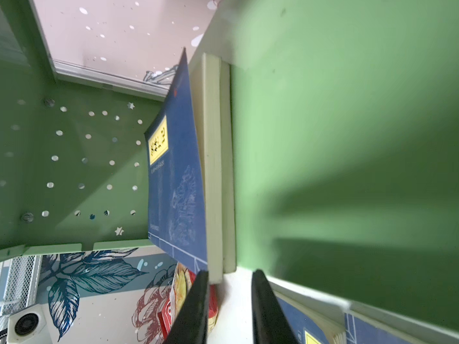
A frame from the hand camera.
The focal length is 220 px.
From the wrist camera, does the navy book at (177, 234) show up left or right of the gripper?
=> Left
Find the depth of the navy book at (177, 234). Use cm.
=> 16.4 cm
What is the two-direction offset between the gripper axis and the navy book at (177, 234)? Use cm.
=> Left 3.7 cm; down 3.5 cm
